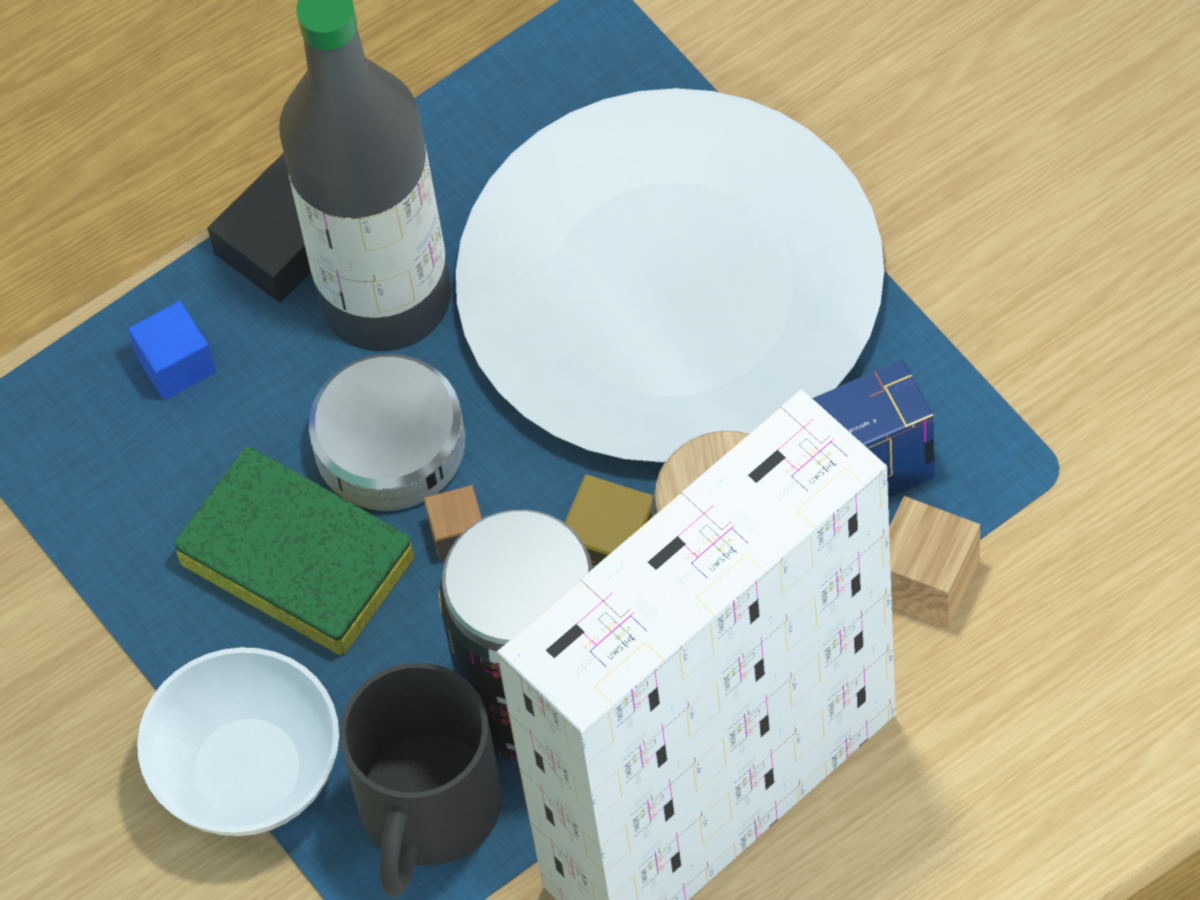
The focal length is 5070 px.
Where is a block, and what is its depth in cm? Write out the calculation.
Position in the image: (931, 560)
Opposite edges: (909, 612), (946, 512)
Apparent size = √((946 − 909)² + (612 − 512)²) = 107 px
True size ≈ 6.0 cm
Distance = focal length × true size ÷ apparent size = 5070 × 6.0 ÷ 107 = 284.3 cm
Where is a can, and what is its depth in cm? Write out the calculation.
Position in the image: (387, 432)
Opposite edges: (372, 356), (401, 508)
Apparent size = √((401 − 372)² + (508 − 356)²) = 155 px
True size ≈ 8.8 cm
Distance = focal length × true size ÷ apparent size = 5070 × 8.8 ÷ 155 = 287.8 cm
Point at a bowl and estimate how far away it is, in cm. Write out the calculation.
Position in the image: (238, 741)
Opposite edges: (145, 710), (330, 771)
Apparent size = √((330 − 145)² + (771 − 710)²) = 195 px
True size ≈ 10.6 cm
Distance = focal length × true size ÷ apparent size = 5070 × 10.6 ÷ 195 = 275.6 cm
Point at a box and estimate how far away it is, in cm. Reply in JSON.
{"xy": [708, 666], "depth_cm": 249.7}
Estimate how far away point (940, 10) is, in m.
2.958
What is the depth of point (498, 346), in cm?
285.1
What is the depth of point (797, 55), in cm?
295.0
